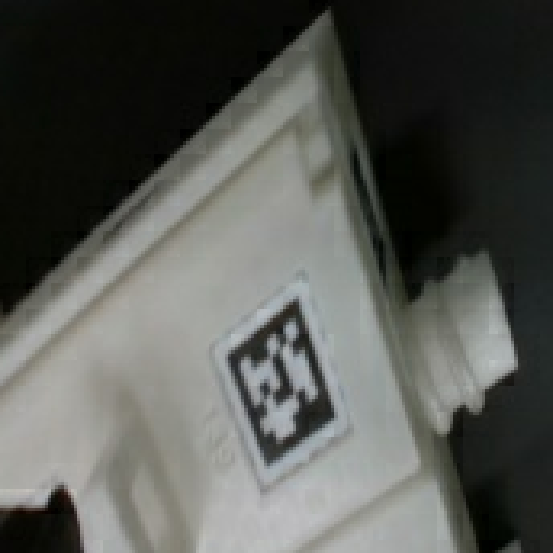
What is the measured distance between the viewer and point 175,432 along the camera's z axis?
12.9cm

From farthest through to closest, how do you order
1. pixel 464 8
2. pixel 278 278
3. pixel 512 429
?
pixel 512 429 → pixel 464 8 → pixel 278 278

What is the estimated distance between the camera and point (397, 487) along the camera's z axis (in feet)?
0.40

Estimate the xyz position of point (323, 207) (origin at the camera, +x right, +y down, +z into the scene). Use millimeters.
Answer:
(10, -8, 110)

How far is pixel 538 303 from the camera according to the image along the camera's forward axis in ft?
0.54

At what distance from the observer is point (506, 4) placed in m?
0.15

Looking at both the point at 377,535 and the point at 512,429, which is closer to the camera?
the point at 377,535

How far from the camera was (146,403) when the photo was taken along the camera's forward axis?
0.13 meters

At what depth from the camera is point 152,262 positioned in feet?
0.39

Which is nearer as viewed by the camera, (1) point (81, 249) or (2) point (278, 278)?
(2) point (278, 278)

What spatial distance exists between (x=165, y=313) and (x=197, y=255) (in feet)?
0.04

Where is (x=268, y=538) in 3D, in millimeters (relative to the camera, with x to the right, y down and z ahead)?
(-2, 38, 132)

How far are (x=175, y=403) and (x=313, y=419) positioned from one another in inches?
1.34

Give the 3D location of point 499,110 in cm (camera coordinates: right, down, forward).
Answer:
(7.0, -2.9, 15.4)

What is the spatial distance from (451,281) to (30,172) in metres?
0.14

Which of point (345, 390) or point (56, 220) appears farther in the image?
point (56, 220)

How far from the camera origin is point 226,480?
0.13 m

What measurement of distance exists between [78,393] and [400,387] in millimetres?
79

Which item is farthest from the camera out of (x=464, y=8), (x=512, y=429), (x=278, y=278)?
(x=512, y=429)

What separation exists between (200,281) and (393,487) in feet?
0.18

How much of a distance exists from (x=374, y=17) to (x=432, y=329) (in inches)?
2.28

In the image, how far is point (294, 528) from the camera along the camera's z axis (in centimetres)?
13.0

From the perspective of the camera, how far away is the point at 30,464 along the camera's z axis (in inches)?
5.42
